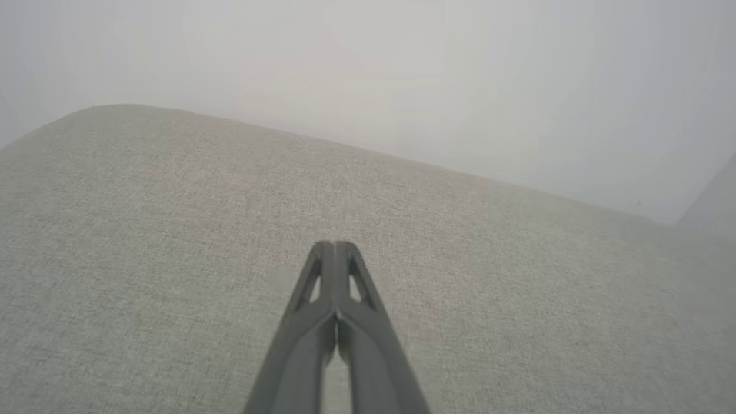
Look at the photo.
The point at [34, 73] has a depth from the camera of 591 mm.
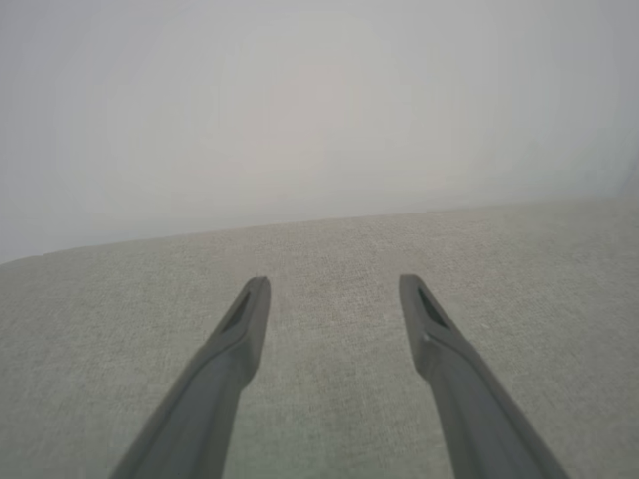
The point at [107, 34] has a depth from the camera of 371 mm.
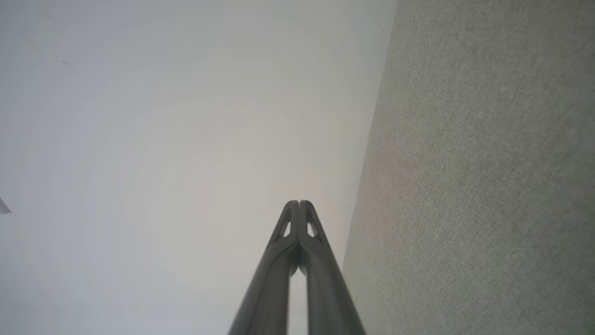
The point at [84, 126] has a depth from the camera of 493 mm.
